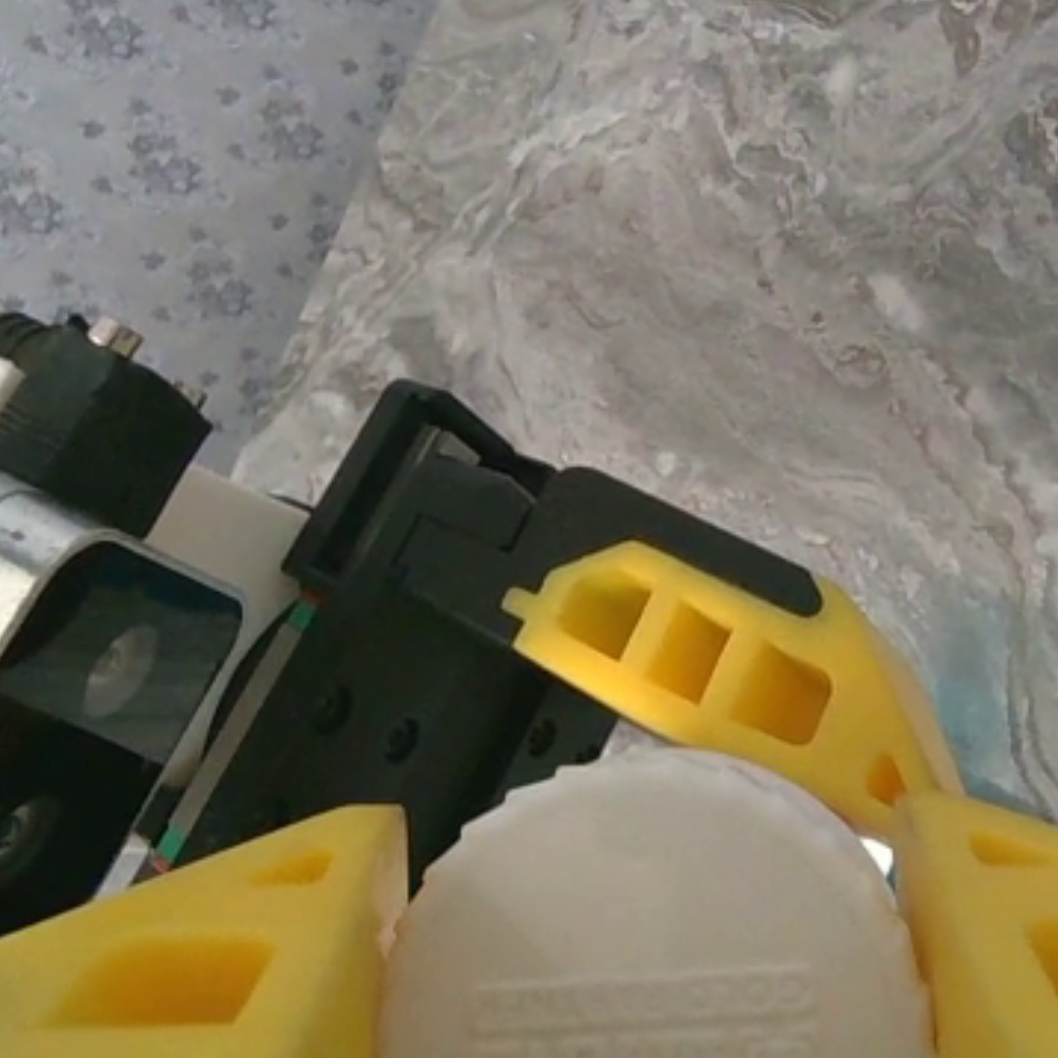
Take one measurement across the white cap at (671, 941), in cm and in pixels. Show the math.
Actual span ≈ 3.5 cm
Endpoints: (394, 941), (908, 941)
Span in pixels = 908 - 394 = 514 px
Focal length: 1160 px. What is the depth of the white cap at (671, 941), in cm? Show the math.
Depth = focal length * actual span / span in pixels = 1160 * 3.5 / 514 = 7.9 cm
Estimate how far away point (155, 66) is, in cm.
70.3
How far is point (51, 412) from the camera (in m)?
0.11
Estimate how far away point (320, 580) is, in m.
0.16
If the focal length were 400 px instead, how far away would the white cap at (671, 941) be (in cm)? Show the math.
Depth = focal length * actual span / span in pixels = 400 * 3.5 / 514 = 2.7 cm
